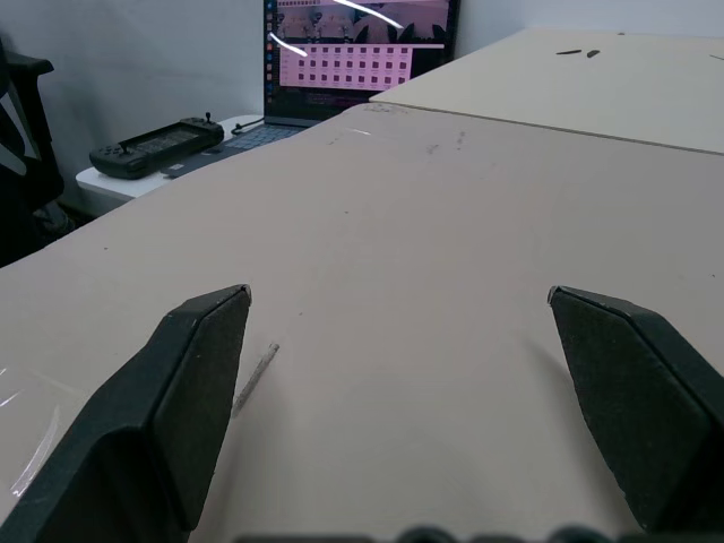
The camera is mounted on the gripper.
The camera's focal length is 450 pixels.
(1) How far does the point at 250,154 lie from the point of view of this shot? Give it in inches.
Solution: It's about 10.1in away.
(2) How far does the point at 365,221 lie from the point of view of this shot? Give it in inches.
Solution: It's about 7.3in away.
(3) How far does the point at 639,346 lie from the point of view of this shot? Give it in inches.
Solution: It's about 2.8in away.
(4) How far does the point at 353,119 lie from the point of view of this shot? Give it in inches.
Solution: It's about 12.2in away.
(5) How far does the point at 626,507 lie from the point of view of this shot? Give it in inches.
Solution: It's about 3.3in away.
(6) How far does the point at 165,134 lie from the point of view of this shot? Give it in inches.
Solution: It's about 28.6in away.
